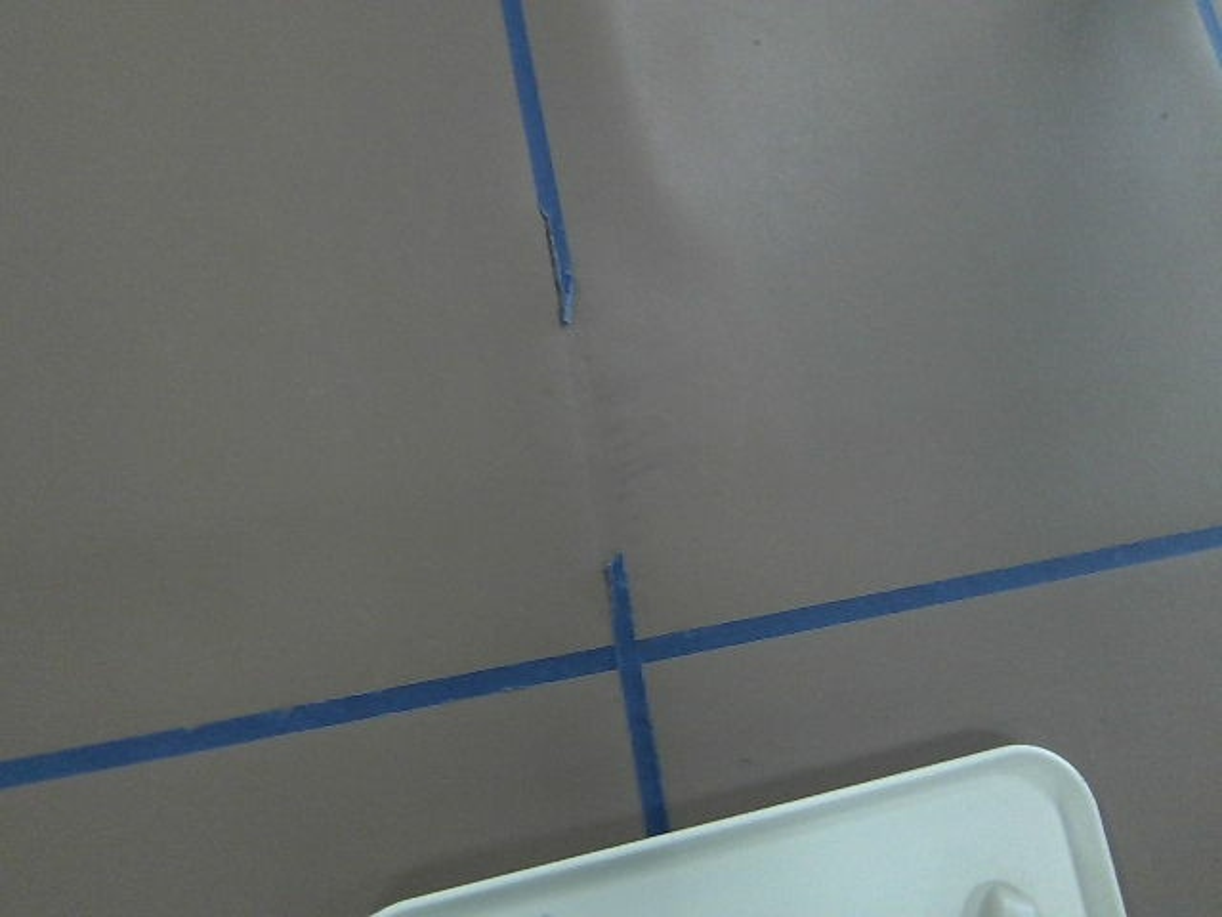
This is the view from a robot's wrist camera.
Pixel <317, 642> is zero centimetres above the table.
